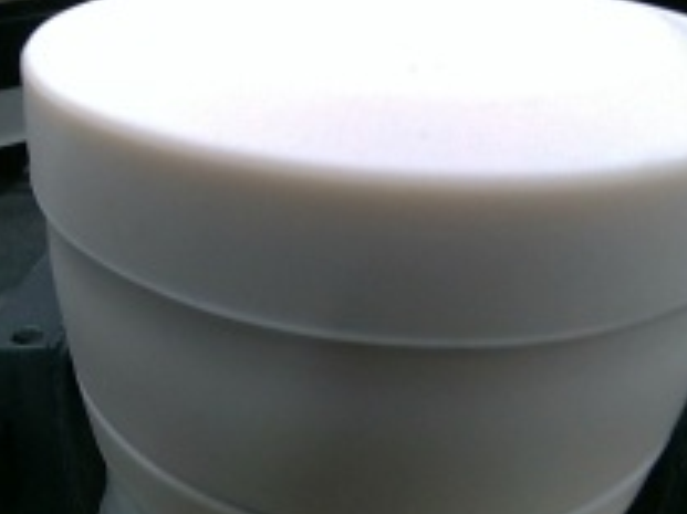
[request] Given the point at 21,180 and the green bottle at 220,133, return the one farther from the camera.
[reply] Not in frame.
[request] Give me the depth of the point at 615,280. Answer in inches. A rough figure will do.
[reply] Approx. 2 inches.
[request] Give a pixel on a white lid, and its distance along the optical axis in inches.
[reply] 403,213, 2 inches
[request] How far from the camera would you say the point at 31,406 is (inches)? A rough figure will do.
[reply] Approx. 3 inches.
